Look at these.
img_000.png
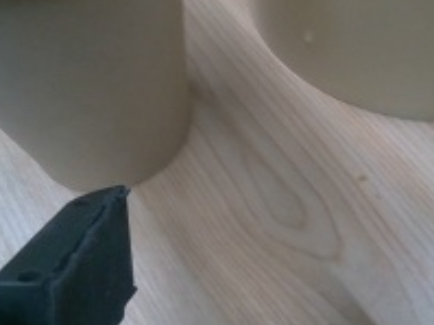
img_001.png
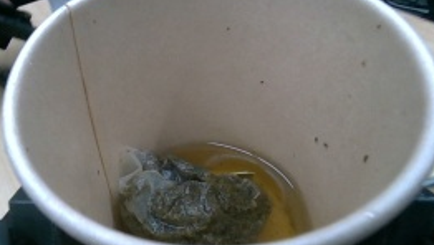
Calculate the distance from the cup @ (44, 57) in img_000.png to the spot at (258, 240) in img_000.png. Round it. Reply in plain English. Taking depth into account, the cup @ (44, 57) in img_000.png and the spot at (258, 240) in img_000.png are 8 centimetres apart.
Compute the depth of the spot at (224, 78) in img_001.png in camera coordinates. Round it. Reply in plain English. In camera coordinates, the spot at (224, 78) in img_001.png has a depth of 12 centimetres.
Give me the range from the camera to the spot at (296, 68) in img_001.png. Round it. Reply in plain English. In camera coordinates, the spot at (296, 68) in img_001.png has a depth of 10 centimetres.
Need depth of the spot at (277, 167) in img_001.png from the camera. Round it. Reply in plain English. The depth at the spot at (277, 167) in img_001.png is 14 centimetres.
